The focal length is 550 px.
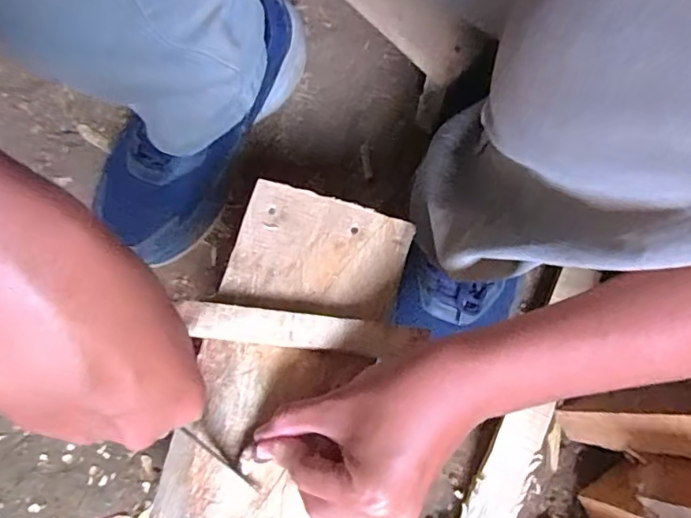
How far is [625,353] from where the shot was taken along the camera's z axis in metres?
0.250

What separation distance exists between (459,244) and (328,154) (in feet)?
0.841

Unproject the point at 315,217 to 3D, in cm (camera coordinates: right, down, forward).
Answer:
(-2.2, -2.7, 39.1)

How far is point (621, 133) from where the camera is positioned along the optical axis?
0.491 ft

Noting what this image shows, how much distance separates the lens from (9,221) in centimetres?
15.7

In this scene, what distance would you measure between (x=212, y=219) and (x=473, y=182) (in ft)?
0.869

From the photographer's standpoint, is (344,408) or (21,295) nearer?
(21,295)

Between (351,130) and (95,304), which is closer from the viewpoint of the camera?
(95,304)

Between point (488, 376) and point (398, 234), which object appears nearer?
point (488, 376)

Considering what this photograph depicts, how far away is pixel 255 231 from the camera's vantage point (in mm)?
388

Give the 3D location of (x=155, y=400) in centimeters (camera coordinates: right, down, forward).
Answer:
(-7.7, 5.8, 21.4)

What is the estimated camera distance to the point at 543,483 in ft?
1.554

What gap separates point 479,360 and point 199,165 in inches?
12.21

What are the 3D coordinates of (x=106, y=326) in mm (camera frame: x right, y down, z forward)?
(-82, 24, 183)

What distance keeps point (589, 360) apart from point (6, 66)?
588 mm

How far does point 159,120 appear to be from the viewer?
45.0 centimetres

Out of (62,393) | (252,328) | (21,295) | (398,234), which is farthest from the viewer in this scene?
(398,234)

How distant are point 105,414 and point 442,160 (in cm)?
28.3

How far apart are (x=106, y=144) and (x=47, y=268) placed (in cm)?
43.7

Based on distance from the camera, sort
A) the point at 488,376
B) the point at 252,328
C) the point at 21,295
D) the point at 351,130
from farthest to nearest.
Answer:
the point at 351,130, the point at 252,328, the point at 488,376, the point at 21,295

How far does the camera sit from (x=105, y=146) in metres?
0.557

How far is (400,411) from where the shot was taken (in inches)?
11.06

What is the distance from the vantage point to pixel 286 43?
20.54 inches
